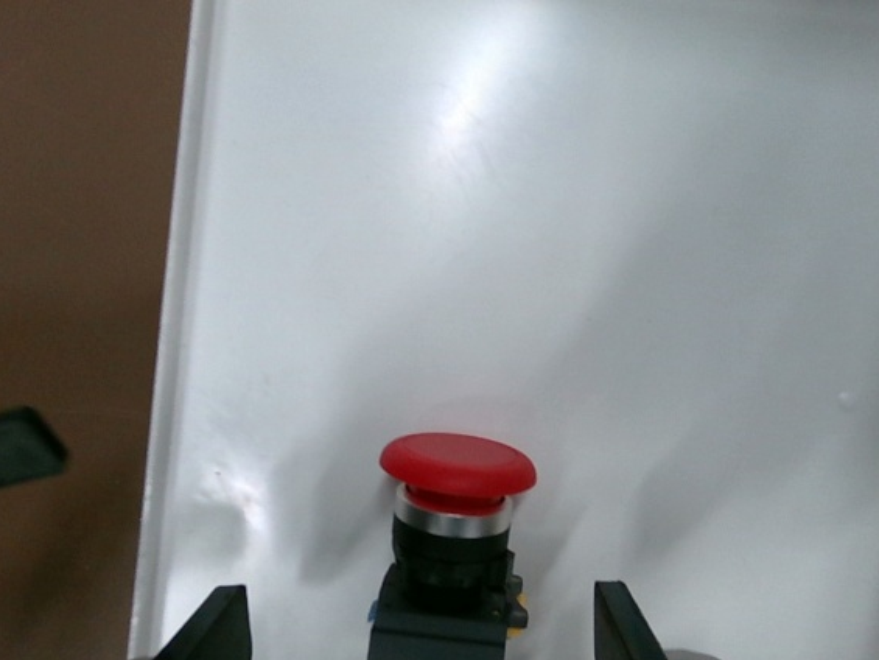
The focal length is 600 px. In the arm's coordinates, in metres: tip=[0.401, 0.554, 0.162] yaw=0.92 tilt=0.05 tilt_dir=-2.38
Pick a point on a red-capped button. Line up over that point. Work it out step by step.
Red-capped button: pixel (459, 473)
Going straight down, the gripper lands at: (432, 544)
Error right in the picture ≈ 0.009 m
Error up in the picture ≈ 0.022 m
Picture right, in the arm's axes = (cos(yaw), sin(yaw)) = (cos(0.92), sin(0.92)) = (0.606, 0.796)
Picture up, in the arm's axes = (-sin(yaw), cos(yaw)) = (-0.796, 0.606)
Move = error right × picture right + error up × picture up = 0.009 × (0.606, 0.796) + 0.022 × (-0.796, 0.606) = (-0.012, 0.020) m
New position = tip + move = (0.401, 0.554) + (-0.012, 0.020) = (0.389, 0.574) m
Distance to move = √((-0.012)² + 0.020²) = 0.023 m
Lined up before the move (within 0.02 m)? 0.023 ≥ 0.02, so no
